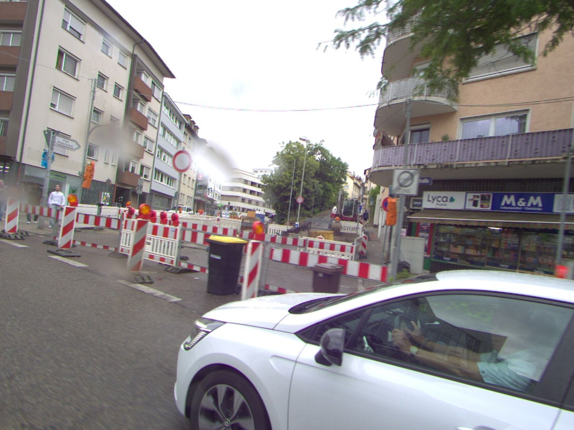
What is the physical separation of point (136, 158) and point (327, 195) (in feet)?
92.8

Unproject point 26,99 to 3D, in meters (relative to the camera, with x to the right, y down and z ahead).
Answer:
(-17.45, -7.48, 24.35)

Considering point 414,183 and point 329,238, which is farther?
point 329,238

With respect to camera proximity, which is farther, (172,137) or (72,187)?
(172,137)

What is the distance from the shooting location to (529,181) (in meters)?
12.4

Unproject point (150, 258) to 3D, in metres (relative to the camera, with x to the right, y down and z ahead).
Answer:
(-3.43, 1.05, 8.93)

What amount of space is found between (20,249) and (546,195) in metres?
15.8

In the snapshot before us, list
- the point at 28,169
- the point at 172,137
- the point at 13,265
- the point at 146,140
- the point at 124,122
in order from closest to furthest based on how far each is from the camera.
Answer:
the point at 13,265 < the point at 28,169 < the point at 124,122 < the point at 146,140 < the point at 172,137

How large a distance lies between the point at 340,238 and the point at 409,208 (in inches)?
517

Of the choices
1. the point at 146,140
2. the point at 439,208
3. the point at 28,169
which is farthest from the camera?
the point at 146,140

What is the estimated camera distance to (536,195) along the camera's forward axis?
12.1 metres

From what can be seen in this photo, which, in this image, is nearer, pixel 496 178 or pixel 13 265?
pixel 13 265

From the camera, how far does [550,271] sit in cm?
1165

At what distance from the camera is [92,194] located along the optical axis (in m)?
31.0

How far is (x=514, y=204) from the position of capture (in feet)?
41.1

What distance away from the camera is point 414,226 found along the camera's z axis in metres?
15.8

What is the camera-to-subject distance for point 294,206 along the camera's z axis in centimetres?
4172

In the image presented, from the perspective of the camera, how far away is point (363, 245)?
19.2 meters

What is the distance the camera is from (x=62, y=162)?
27.7m

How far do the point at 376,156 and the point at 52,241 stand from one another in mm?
12571

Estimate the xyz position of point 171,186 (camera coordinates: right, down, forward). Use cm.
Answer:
(-1613, -378, 5019)

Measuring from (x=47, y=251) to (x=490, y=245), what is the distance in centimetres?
1431

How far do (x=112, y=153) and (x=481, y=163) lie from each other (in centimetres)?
3080
